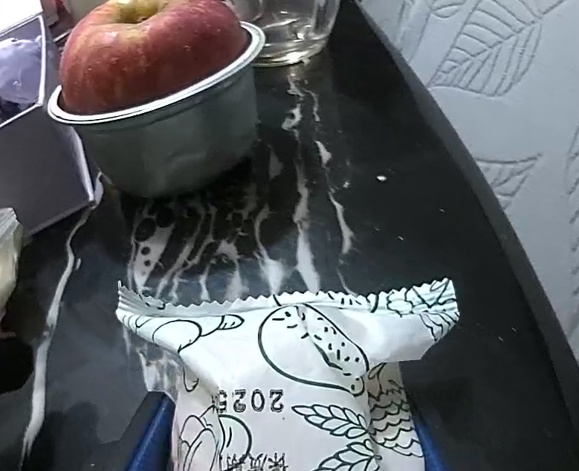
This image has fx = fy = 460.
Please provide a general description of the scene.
A white packet with black line drawings is in the foreground, above a black counter with white marble-like veining. Behind it, a red apple sits in a metal bowl near a clear glass container, with a greyish-lilac box to the left. A pale wall with an embossed leaf pattern runs along the right side.

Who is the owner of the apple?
The photo cannot show that.

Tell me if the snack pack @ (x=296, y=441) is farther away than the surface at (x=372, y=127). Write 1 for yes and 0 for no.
0

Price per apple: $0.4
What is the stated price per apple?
$0.4 per apple

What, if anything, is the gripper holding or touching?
The gripper appears to be holding a white packet printed with black line drawings of leaves and rounded shapes.

